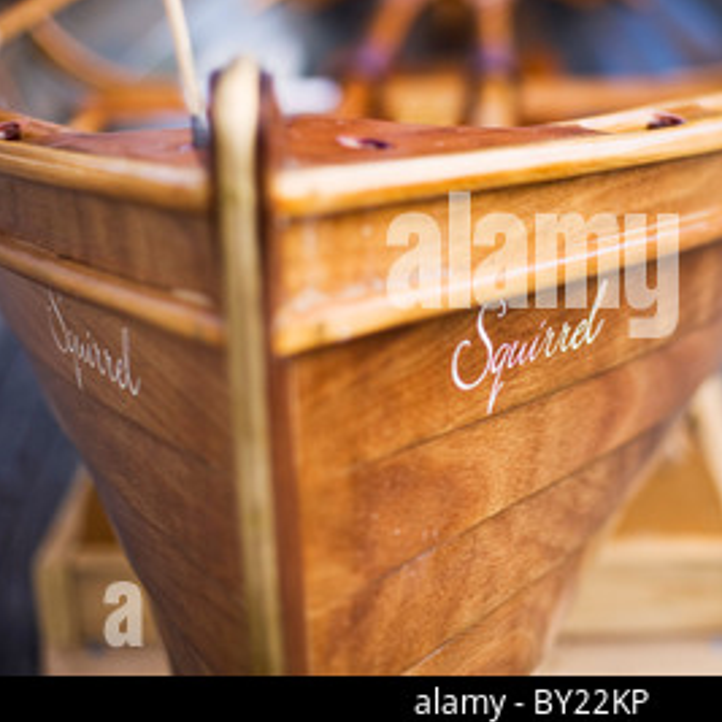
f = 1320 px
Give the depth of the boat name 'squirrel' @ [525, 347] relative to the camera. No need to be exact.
roughly 89 cm
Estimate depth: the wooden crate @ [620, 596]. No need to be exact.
roughly 118 cm
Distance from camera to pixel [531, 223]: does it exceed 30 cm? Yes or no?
yes
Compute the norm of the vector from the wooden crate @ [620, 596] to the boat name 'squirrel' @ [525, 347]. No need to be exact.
roughly 39 cm
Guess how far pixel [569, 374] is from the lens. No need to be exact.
roughly 93 cm
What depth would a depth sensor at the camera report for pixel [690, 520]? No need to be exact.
roughly 123 cm
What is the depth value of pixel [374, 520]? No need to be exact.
roughly 86 cm
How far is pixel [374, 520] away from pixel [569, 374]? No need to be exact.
roughly 17 cm
